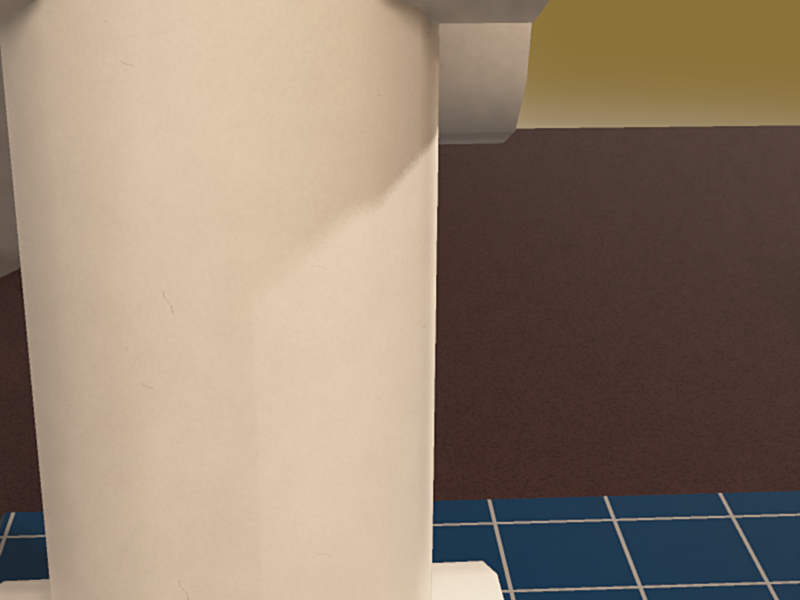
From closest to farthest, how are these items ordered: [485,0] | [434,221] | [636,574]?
[485,0], [434,221], [636,574]

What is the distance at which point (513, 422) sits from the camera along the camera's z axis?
9.129ft

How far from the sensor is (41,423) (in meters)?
0.271

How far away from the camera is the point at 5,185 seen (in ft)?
11.204

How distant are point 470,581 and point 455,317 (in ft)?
9.634

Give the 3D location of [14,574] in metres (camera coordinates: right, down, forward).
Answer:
(-0.151, 0.107, 0.575)

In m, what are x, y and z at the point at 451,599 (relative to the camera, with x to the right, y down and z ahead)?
(0.011, 0.064, 0.312)

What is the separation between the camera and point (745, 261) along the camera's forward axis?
359.0cm

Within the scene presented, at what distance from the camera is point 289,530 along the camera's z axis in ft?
0.851

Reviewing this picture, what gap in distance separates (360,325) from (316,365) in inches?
0.41

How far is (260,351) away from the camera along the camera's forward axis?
9.65 inches

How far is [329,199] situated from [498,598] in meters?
0.112

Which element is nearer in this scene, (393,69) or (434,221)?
(393,69)

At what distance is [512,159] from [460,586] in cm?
409.5

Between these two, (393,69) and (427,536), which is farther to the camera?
(427,536)

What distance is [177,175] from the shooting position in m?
0.234

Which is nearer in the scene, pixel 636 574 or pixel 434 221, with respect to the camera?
pixel 434 221

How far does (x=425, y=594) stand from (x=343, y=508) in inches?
1.78

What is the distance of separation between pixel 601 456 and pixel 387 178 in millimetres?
2457

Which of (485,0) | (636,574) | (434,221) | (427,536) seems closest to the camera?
(485,0)

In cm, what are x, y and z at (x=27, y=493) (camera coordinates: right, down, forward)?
(-63.9, 33.2, 252.2)

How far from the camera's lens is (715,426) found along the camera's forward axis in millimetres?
2773

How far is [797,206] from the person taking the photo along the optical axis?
13.068ft
